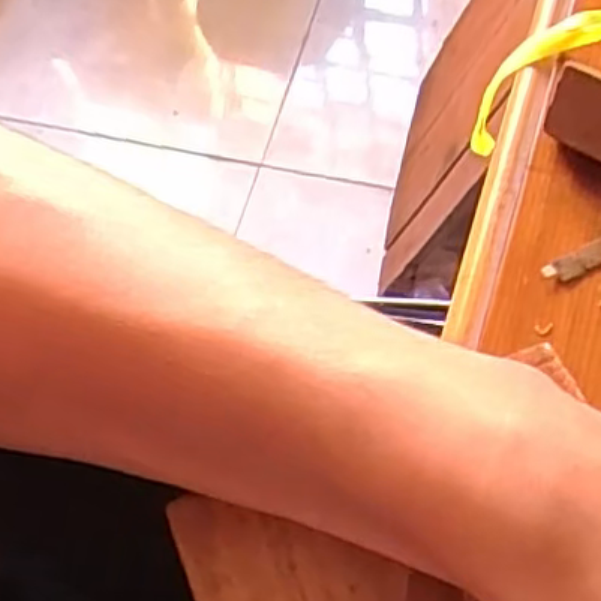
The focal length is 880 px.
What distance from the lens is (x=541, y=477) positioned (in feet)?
0.509

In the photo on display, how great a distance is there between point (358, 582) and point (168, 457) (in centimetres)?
5.5

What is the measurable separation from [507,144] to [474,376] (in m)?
0.162

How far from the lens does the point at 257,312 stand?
18.6 centimetres

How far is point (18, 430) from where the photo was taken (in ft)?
0.725

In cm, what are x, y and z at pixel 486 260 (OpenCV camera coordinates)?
(6.3, -1.4, 29.6)

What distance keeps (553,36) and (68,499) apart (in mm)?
253

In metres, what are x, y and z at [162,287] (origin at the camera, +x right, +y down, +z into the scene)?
(-0.029, -0.002, 0.193)

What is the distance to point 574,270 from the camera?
286 mm

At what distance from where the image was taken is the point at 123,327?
0.189m

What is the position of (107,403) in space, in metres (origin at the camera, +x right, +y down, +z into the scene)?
(-0.043, 0.023, 0.199)

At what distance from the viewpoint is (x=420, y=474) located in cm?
16.1

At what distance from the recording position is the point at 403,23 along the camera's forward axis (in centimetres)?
267.5

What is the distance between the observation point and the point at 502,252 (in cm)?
29.6

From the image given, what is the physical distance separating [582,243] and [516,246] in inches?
0.85

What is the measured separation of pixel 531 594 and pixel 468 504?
0.020 metres

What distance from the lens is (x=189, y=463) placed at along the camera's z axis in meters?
0.200
